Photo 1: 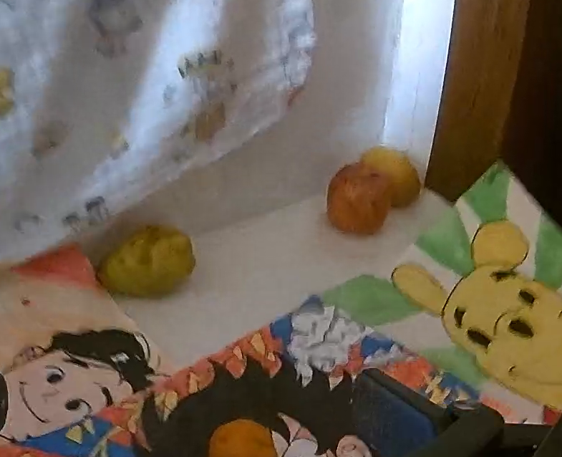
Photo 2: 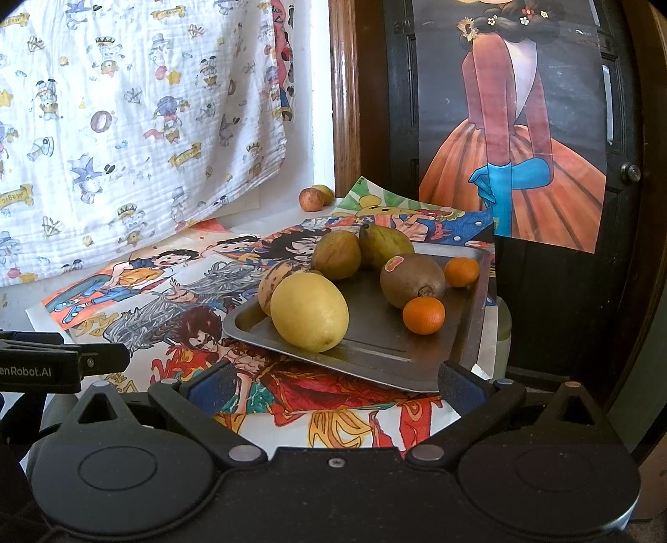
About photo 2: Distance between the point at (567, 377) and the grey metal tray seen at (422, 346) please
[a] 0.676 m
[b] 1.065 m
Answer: [b] 1.065 m
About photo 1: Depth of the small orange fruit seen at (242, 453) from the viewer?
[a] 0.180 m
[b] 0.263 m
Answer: [b] 0.263 m
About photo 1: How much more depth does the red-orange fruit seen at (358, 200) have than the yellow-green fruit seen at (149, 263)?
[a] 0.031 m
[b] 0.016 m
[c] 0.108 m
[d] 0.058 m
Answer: [c] 0.108 m
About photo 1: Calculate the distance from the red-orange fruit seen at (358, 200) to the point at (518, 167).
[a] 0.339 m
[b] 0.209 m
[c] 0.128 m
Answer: [b] 0.209 m
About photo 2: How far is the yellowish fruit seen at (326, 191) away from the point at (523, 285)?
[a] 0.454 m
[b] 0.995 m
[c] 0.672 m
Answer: [c] 0.672 m
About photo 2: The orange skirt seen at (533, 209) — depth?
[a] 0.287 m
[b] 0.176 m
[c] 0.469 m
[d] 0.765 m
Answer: [d] 0.765 m
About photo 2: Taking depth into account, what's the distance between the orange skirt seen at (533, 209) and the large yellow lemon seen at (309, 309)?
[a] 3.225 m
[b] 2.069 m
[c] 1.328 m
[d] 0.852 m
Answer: [d] 0.852 m
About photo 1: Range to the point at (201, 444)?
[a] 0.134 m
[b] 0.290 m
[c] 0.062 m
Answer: [b] 0.290 m
